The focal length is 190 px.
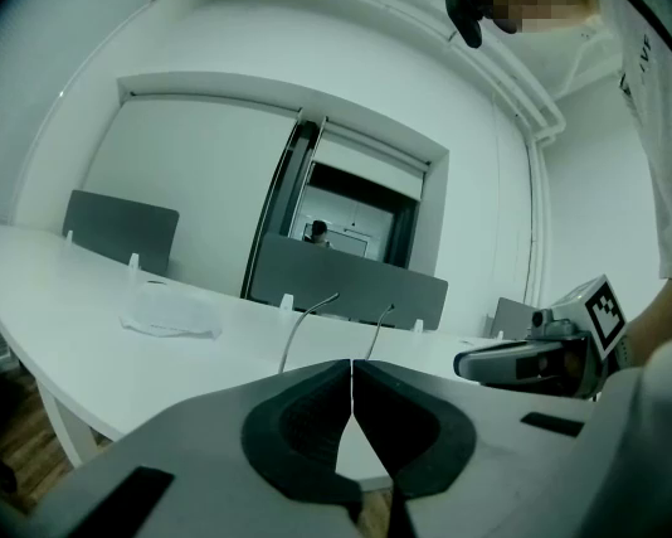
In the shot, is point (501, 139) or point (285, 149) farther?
point (501, 139)

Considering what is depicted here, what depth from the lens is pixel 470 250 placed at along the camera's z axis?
3.162 feet

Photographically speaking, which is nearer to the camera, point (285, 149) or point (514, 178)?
point (285, 149)

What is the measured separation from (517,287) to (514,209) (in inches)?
24.62

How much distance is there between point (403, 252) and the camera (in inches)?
45.92

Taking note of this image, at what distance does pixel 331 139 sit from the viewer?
99.2 centimetres

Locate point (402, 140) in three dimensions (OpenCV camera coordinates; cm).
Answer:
(38.7, -77.9, 97.7)

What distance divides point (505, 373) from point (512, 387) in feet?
0.057

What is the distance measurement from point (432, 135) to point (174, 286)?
4.752 feet

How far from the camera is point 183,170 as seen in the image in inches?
31.05

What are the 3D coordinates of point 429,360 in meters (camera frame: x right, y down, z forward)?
(0.244, 0.245, 0.439)

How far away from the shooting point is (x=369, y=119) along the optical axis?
88.8 centimetres

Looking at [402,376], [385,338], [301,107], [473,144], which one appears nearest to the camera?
[402,376]

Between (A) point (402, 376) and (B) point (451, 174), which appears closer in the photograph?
(A) point (402, 376)

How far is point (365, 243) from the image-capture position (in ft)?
4.475

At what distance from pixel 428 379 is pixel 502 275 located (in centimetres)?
150.4

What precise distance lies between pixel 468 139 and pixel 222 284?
5.748ft

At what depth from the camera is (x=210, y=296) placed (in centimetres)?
58.4

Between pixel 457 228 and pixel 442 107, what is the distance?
866mm

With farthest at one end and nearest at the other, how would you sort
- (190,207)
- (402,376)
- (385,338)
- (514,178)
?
(514,178), (190,207), (385,338), (402,376)

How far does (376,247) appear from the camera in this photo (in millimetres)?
1382

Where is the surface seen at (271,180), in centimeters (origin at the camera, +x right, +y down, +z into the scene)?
(-32.9, -44.1, 88.8)

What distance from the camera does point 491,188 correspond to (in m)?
1.027
